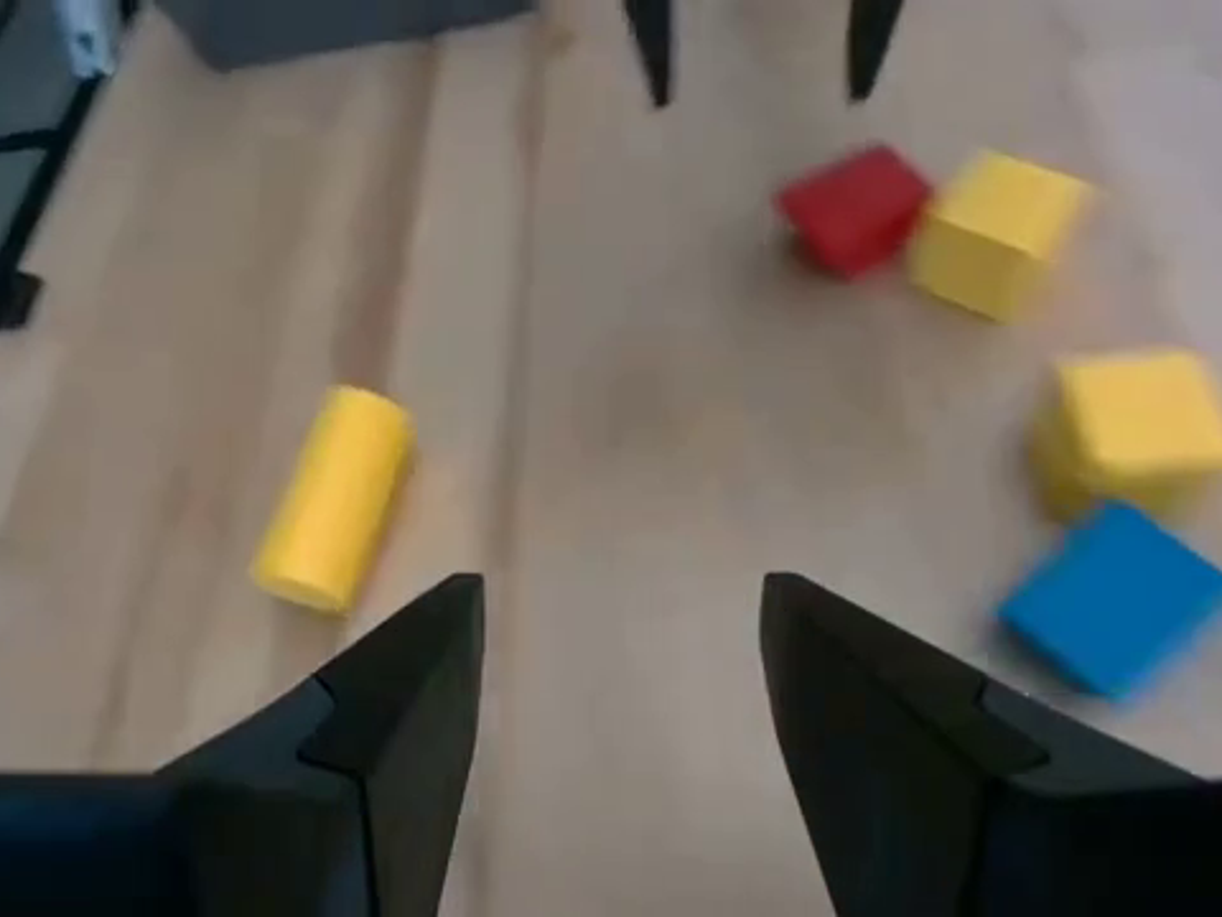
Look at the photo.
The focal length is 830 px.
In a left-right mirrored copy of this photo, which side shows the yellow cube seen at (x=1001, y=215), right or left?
left
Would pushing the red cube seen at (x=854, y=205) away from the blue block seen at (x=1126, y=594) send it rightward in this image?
no
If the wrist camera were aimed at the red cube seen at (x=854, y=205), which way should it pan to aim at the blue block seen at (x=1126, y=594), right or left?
right
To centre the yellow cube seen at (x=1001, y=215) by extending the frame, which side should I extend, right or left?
right
